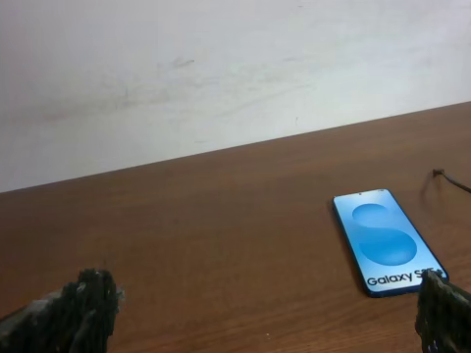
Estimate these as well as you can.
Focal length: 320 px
### Side offset from my fingertips to the phone seen at <393, 255>?
[A] right: 12.1 cm [B] left: 12.1 cm
A

### The phone seen at <393, 255> — how far ahead of the fingertips along the approach axis?
[A] 18.2 cm [B] 8.9 cm
A

